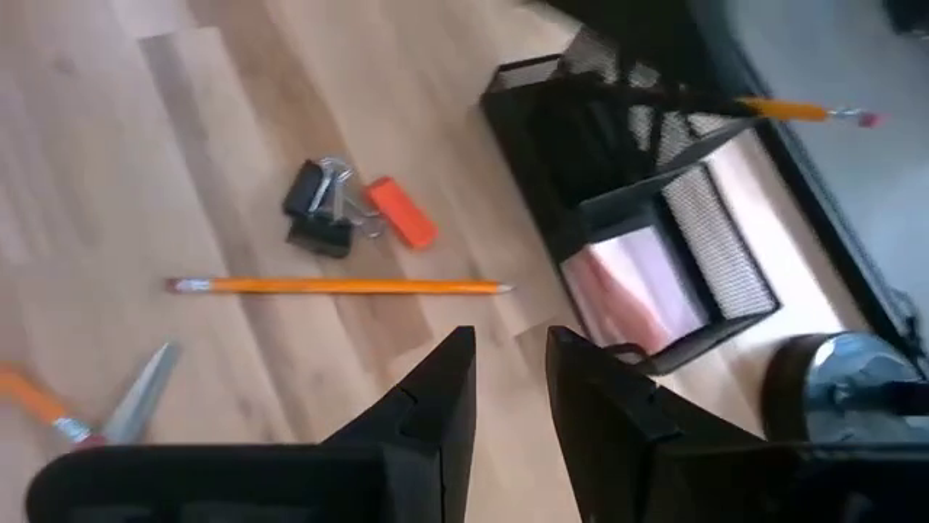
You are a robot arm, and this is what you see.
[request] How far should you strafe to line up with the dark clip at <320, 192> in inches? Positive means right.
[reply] -3.9
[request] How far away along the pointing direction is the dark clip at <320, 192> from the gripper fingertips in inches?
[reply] 6.6
